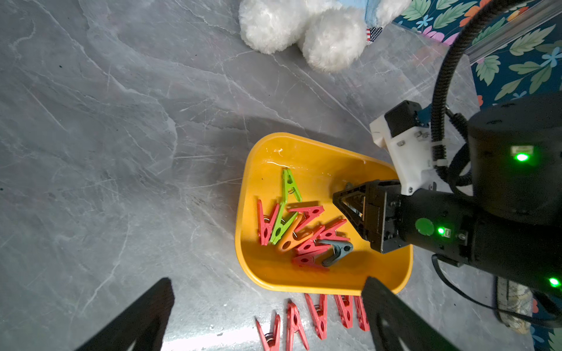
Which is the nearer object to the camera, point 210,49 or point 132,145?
point 132,145

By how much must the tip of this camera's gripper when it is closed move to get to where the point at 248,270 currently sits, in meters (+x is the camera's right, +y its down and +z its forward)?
(-0.023, 0.034, 0.092)

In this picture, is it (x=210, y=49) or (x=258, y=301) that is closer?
(x=258, y=301)

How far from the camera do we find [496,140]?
104 millimetres

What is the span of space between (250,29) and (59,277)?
1.140ft

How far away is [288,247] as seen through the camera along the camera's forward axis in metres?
0.265

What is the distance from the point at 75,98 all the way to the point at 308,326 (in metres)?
0.398

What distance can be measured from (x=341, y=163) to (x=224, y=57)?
235 mm

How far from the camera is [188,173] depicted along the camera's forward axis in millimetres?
255

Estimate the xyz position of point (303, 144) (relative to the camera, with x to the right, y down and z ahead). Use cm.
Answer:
(3.9, -3.8, 24.8)

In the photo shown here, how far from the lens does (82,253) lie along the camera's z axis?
0.205 meters

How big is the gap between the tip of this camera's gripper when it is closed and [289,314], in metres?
0.199

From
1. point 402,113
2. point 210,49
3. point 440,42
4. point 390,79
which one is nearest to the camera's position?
point 402,113

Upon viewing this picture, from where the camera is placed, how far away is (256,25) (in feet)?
0.870

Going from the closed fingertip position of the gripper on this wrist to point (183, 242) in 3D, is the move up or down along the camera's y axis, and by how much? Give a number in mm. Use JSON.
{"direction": "down", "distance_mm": 25}

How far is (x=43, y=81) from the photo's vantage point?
0.224 meters

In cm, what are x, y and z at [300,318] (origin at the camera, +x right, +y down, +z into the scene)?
(3.9, 18.0, 26.5)

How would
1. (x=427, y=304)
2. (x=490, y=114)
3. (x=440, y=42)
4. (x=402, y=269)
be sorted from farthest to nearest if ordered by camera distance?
(x=440, y=42), (x=427, y=304), (x=402, y=269), (x=490, y=114)

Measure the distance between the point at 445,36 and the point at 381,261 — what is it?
63.0 centimetres

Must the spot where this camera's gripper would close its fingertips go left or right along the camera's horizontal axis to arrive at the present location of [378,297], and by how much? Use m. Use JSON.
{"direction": "right", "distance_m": 0.046}

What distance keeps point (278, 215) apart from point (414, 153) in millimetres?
167

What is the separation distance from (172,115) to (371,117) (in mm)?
351

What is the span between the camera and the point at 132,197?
0.754 feet

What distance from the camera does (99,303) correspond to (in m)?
0.202

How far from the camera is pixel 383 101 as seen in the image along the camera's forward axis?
15.96 inches

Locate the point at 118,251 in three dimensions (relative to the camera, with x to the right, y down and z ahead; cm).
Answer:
(-16.9, 7.7, 21.6)

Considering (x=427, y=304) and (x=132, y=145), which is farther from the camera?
(x=427, y=304)
